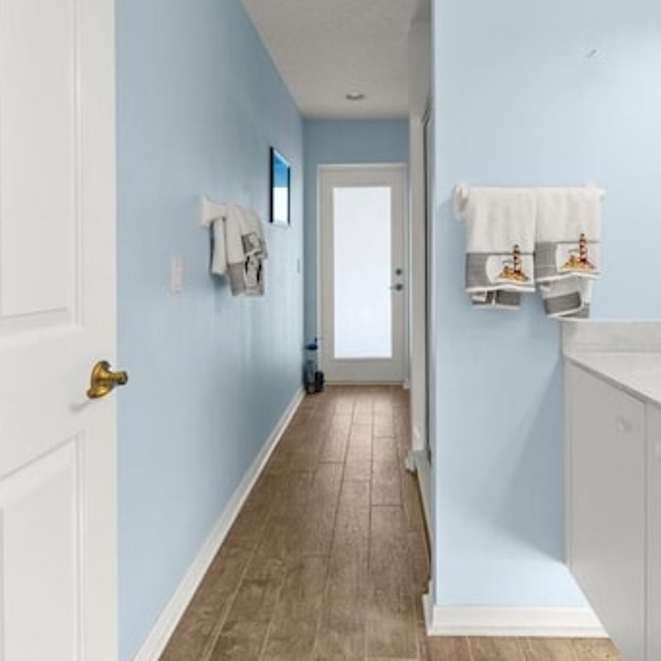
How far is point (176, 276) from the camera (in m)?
1.919
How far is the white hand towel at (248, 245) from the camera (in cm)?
247.3
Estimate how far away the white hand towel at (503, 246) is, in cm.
173.0
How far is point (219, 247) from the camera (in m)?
2.269
